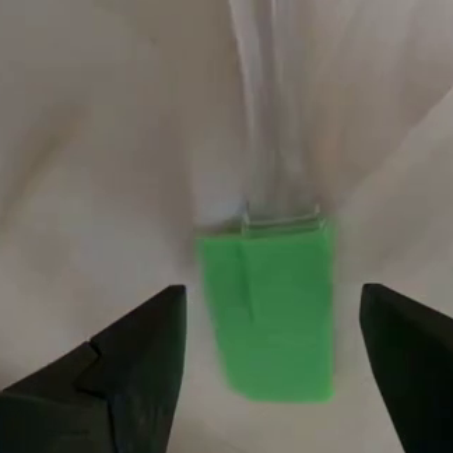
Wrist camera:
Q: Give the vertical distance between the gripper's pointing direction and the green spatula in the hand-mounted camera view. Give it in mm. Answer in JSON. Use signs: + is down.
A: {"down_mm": -1}
